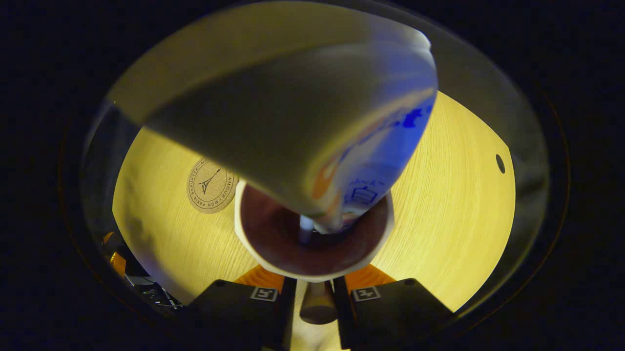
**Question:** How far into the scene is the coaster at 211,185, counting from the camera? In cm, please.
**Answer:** 18.0 centimetres.

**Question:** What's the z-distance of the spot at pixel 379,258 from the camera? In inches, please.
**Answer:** 5.5 inches.

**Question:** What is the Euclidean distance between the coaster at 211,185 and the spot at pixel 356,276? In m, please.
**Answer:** 0.202 metres.

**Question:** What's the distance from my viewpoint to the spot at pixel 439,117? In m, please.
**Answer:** 0.189 metres.

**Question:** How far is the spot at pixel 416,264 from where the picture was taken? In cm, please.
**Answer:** 13.2 centimetres.

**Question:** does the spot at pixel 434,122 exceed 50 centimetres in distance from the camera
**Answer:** No.

